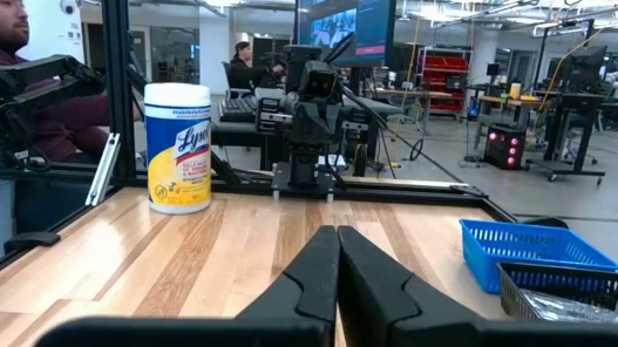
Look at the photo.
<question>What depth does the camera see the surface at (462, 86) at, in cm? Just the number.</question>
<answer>543.4</answer>
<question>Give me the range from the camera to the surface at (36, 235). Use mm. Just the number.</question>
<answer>513</answer>
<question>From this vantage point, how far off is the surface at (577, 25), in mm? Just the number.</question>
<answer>5142</answer>
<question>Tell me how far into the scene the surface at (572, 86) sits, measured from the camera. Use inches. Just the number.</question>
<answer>165.4</answer>
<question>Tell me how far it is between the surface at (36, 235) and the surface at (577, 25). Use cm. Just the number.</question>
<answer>643.5</answer>
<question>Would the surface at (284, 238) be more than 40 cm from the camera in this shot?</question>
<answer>yep</answer>
